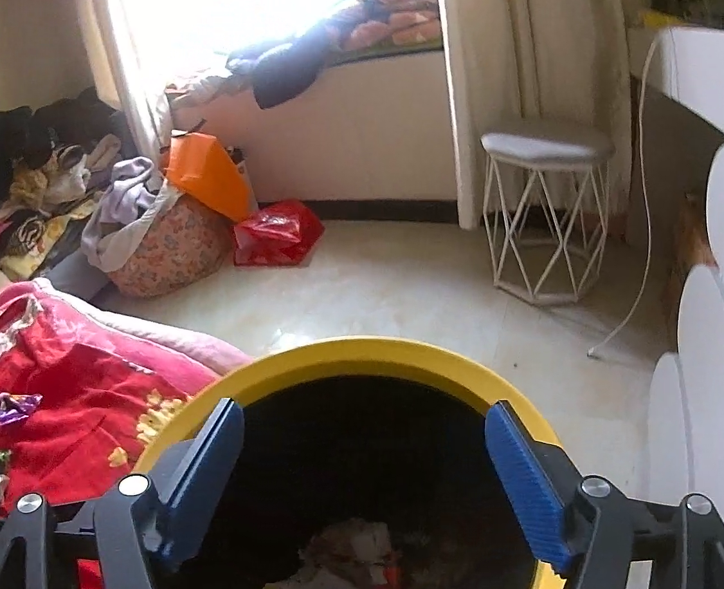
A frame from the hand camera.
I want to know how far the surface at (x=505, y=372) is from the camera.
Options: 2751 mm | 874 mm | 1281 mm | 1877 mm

874 mm

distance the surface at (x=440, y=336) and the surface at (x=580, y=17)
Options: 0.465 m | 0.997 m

0.997 m

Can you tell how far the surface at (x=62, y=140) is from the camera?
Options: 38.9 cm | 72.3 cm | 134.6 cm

134.6 cm

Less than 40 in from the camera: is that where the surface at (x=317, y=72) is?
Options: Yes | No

No

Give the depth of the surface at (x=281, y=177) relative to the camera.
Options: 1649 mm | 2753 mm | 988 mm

1649 mm

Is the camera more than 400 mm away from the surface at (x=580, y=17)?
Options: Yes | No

Yes

